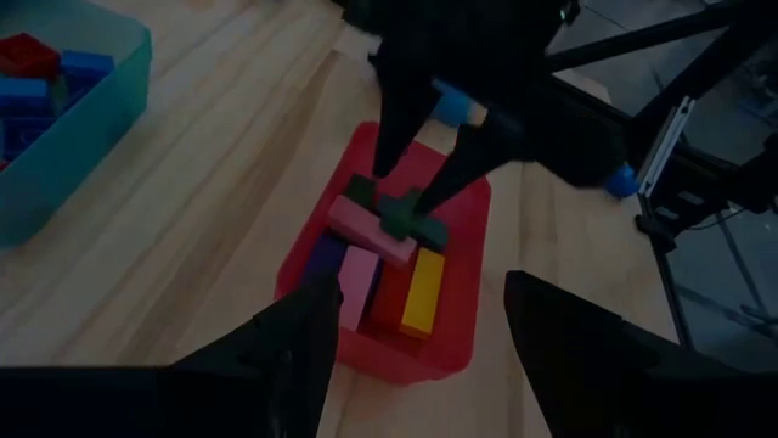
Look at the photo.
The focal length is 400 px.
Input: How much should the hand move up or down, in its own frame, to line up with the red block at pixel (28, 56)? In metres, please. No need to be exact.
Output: Move 0.07 metres up.
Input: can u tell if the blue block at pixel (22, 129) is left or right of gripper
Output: Confirmed: left.
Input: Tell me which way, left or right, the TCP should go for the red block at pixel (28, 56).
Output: Hmm, left.
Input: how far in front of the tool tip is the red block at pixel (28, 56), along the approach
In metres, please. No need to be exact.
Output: 0.23 metres or so.
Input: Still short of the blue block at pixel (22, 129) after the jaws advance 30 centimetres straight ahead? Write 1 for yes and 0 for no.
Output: 0
